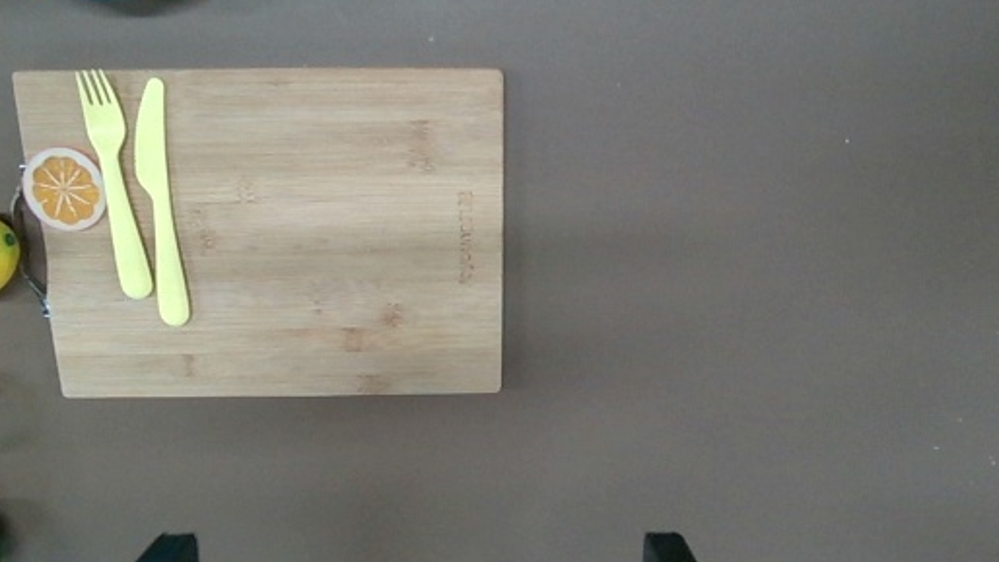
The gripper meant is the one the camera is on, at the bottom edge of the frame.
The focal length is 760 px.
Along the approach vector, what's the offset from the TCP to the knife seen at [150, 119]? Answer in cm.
35.6cm

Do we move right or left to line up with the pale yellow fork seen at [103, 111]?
Left

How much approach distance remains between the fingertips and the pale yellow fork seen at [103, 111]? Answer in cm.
35.1cm

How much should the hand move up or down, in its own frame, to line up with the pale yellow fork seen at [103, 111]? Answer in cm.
Up: 13.5cm

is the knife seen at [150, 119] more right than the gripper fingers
Nope

